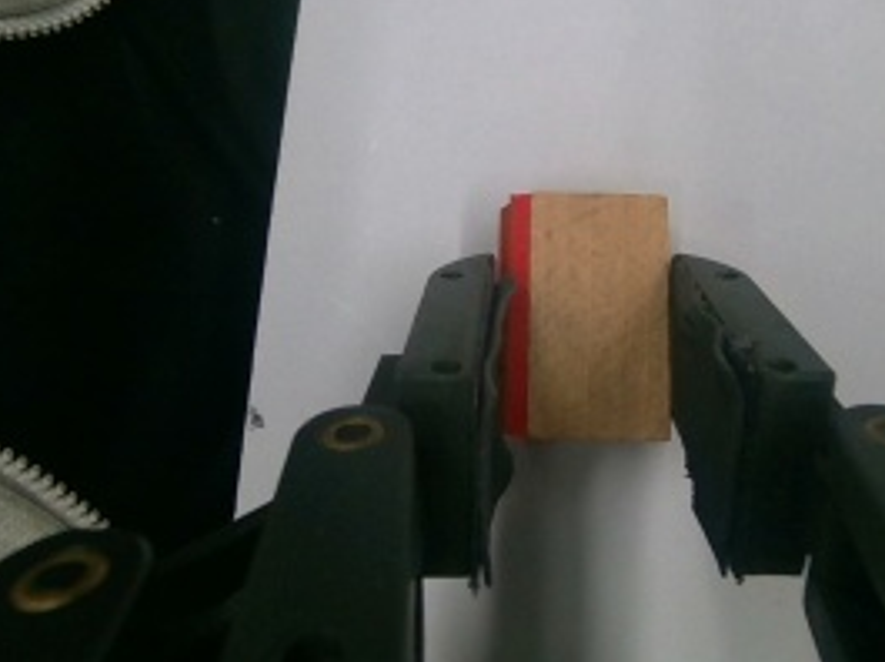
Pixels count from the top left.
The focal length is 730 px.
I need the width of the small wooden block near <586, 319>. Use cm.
1.9 cm.

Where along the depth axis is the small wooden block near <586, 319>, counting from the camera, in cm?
8.8 cm.

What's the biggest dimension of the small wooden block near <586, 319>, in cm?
3.0 cm.

